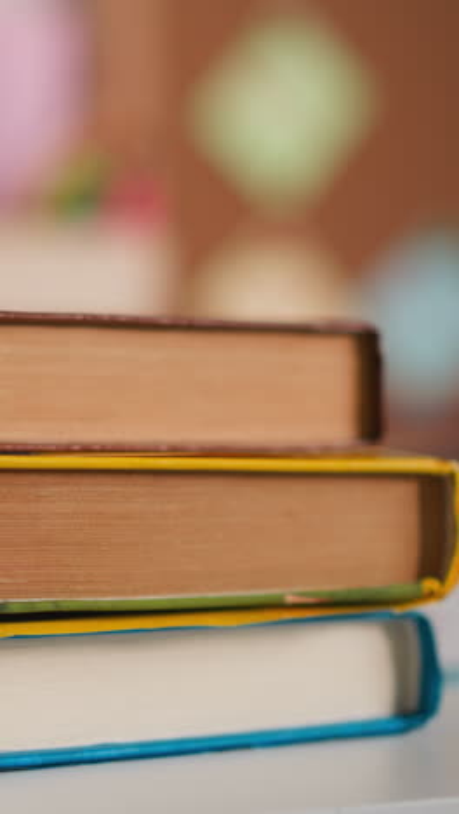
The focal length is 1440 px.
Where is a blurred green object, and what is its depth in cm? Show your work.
Location: (284, 110)
Edge pixels: (235, 185), (334, 32)
Span in the image = sqrt((334 - 235)^2 + (185 - 32)^2) = 182 px
Real span: about 7.8 cm
Depth = focal length * real span / span in the image = 1440 * 7.8 / 182 = 61.7 cm
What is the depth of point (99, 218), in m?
0.573
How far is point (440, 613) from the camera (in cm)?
29.5
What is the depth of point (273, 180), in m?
0.612
